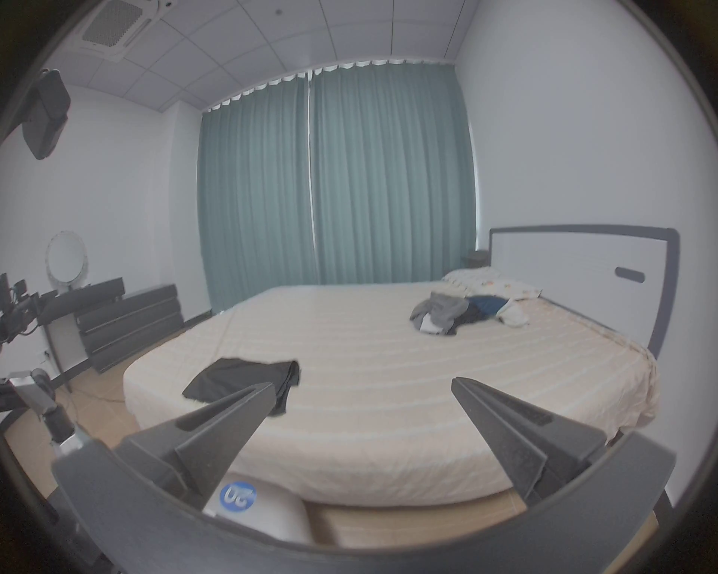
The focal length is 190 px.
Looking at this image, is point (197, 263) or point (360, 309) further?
point (197, 263)

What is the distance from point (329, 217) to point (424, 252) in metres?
1.034

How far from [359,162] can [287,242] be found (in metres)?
1.128

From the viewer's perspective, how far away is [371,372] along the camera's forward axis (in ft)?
1.748

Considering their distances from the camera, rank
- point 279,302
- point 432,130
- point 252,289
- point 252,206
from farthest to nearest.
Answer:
point 252,289 > point 252,206 > point 432,130 > point 279,302

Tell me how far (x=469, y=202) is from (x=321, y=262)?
167.3cm

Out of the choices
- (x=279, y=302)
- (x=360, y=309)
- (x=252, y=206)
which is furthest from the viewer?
(x=252, y=206)

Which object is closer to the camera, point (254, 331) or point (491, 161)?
point (254, 331)

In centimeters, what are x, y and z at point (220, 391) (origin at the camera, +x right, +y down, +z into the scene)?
(-37.1, 28.0, 41.6)

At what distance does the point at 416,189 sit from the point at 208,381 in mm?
2068

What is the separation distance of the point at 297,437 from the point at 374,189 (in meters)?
1.963

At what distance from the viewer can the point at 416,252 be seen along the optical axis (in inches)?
75.01

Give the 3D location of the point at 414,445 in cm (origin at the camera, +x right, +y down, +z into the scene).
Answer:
(10.7, 30.2, 29.9)

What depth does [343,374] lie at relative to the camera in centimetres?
52.9

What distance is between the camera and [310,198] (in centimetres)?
186.9

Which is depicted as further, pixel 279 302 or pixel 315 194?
pixel 315 194

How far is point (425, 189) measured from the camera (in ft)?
5.712

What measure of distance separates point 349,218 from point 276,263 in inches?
37.76

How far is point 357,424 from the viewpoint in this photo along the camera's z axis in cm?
35.8

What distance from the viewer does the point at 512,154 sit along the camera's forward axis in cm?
102.3

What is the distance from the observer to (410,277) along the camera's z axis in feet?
6.473

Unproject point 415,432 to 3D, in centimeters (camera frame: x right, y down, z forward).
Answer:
(11.4, 29.1, 32.5)

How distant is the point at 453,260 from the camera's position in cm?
192.5
